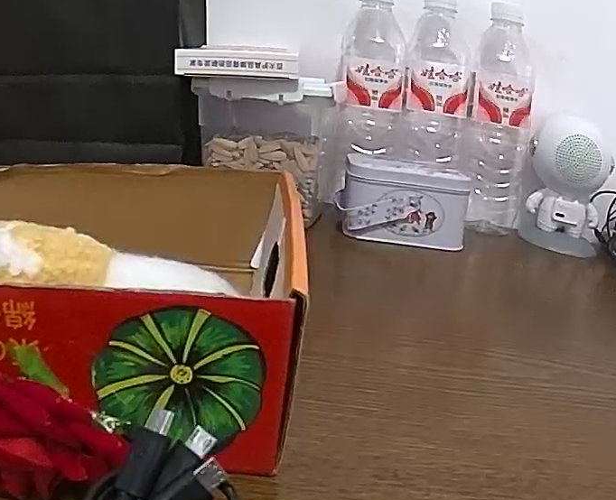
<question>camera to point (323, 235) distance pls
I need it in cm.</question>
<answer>Approx. 56.3 cm.</answer>
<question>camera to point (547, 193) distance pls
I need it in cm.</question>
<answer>Approx. 64.5 cm.</answer>
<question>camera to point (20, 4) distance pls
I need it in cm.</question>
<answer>Approx. 54.9 cm.</answer>
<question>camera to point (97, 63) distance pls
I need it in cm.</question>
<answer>Approx. 55.8 cm.</answer>
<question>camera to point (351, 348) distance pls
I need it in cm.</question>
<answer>Approx. 35.6 cm.</answer>
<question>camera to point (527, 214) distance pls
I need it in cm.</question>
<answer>Approx. 66.0 cm.</answer>
